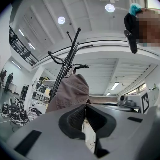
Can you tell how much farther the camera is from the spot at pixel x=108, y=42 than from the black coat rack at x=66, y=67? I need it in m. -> 0.727m.
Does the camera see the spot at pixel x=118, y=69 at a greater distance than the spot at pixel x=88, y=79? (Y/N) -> N
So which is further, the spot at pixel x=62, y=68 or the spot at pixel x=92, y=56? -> The spot at pixel x=92, y=56 is the more distant one.
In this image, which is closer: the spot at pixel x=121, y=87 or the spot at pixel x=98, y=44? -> The spot at pixel x=98, y=44 is nearer.
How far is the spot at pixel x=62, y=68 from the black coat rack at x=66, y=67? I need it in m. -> I get 0.026m.
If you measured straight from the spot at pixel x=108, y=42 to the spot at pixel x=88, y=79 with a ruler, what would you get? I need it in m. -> Roughly 2.381m.
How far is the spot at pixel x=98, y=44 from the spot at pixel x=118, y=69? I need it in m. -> Best guess: 1.465m.
